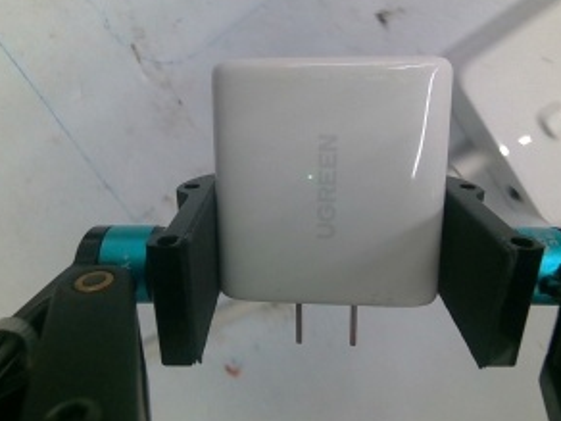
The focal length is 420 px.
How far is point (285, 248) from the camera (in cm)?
9.2
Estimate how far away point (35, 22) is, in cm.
21.3
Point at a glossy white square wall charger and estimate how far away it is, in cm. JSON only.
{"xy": [331, 125], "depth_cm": 8.6}
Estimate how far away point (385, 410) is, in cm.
24.0
